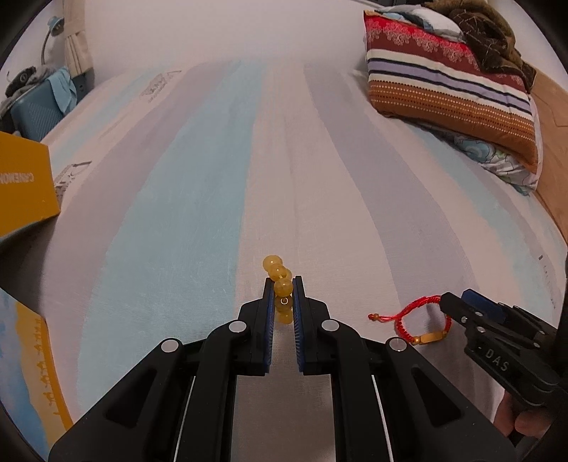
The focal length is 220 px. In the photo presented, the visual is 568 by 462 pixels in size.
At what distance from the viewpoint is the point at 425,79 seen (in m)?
0.408

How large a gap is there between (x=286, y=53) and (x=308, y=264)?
0.948m

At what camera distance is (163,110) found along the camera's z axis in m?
0.426

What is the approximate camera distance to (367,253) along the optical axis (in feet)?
0.687

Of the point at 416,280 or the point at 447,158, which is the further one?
the point at 447,158

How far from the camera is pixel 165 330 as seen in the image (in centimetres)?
14.3

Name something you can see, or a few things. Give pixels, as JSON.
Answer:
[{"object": "blue suitcase", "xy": [36, 114]}, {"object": "yellow box", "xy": [21, 185]}, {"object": "yellow bead bracelet", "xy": [280, 281]}, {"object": "red bracelet", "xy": [405, 320]}]

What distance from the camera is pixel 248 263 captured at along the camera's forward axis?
19.2 cm

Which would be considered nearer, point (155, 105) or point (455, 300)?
point (455, 300)

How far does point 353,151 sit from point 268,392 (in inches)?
14.50

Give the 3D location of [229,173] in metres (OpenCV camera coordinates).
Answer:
(-0.069, -0.079, 0.274)

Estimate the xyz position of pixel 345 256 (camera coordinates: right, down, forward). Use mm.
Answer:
(61, 22, 205)

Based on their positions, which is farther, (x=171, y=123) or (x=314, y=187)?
(x=171, y=123)

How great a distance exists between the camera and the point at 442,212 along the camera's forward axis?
0.273 meters

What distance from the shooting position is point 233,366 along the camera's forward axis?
5.7 cm

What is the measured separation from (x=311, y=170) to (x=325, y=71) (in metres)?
0.660

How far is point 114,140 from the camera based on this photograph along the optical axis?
0.339 metres

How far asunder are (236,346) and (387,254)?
19.3 centimetres
